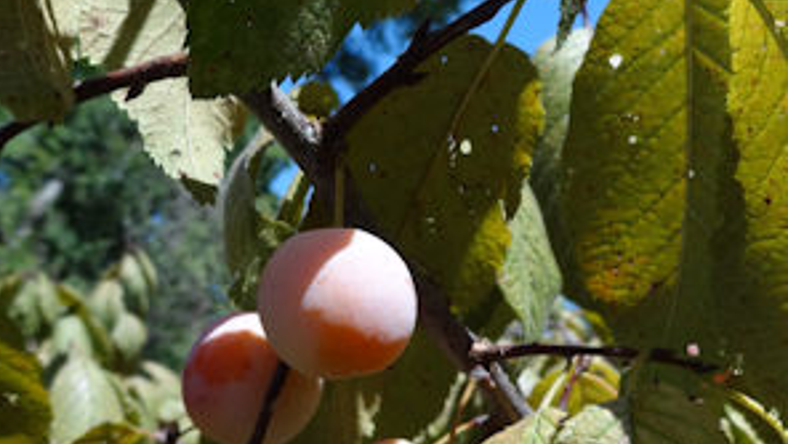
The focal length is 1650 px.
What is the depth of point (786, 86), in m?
0.276
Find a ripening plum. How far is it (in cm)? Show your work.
Location: (336, 301)
Edges: (262, 277), (413, 328)
Apparent size = √((413 − 262)² + (328 − 277)²) = 159 px
Physical size ≈ 2.6 cm
Distance from the camera = focal length × physical size / apparent size = 1650 × 2.6 / 159 = 27.0 cm
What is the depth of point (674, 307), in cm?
28.7
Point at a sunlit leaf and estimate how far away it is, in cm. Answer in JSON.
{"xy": [656, 147], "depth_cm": 28.9}
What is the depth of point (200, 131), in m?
0.332
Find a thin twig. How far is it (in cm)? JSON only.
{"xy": [496, 3], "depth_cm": 27.9}
